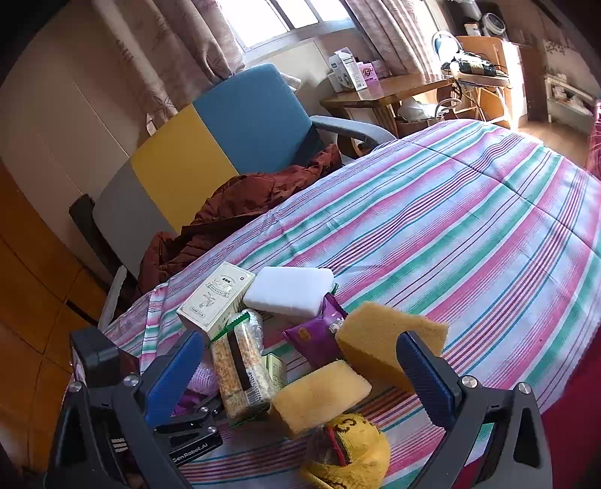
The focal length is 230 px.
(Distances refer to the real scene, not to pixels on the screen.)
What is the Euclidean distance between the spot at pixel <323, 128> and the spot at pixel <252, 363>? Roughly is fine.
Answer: 87 centimeters
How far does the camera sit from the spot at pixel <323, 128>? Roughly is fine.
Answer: It's roughly 80 centimeters from the lens.
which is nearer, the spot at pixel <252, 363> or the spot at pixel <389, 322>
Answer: The spot at pixel <389, 322> is nearer the lens.
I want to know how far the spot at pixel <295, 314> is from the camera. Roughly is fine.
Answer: 23 centimeters.
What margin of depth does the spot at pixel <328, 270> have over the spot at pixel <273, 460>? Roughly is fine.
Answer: It's 9 centimeters farther away.
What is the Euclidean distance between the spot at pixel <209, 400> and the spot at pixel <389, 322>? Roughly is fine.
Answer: Somewhere around 18 centimeters.
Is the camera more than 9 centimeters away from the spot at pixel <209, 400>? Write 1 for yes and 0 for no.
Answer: 1
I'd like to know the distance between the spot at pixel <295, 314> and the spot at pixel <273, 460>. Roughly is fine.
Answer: Just about 15 centimeters.
